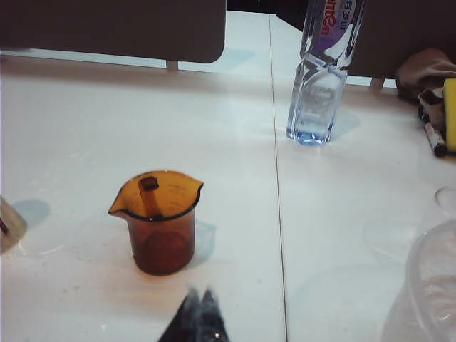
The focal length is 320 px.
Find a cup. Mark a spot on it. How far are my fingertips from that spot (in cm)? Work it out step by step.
Where the fingertips would meet: pixel (201, 296), depth ≈ 9.6 cm
Cup: pixel (160, 221), depth ≈ 21.6 cm
Ahead = object depth - fingertip depth = 21.6 - 9.6 = 12.0 cm
Right of the fingertips ≈ -3.9 cm
Down from the fingertips ≈ -0.3 cm
Straight-line distance = √(ahead² + right² + down²) = √(12.0² + (-3.9)² + (-0.3)²) = 12.6 cm
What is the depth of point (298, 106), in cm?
41.7
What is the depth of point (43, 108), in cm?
47.3
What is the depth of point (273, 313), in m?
0.233
